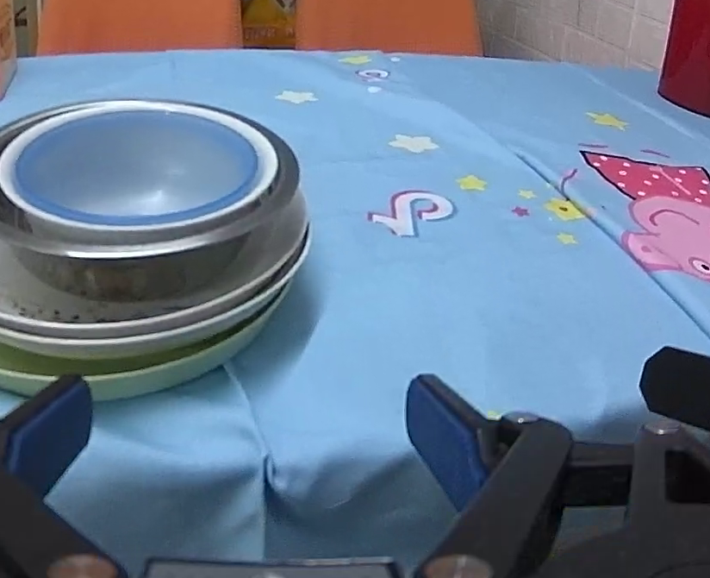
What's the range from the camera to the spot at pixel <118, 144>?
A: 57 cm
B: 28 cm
B
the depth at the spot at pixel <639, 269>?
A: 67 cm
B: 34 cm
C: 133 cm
B
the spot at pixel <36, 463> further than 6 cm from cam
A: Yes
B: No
A
